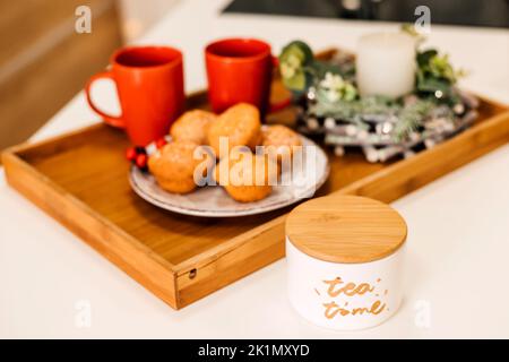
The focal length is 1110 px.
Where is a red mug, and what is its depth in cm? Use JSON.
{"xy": [145, 91], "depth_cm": 121.1}
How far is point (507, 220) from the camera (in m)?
1.13
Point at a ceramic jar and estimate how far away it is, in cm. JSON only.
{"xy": [345, 261], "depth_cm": 95.4}
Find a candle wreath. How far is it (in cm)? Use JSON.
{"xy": [377, 111], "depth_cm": 122.5}
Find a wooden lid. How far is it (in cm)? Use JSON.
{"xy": [345, 229], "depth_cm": 98.9}
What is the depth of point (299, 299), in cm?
99.9
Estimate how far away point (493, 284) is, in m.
1.04
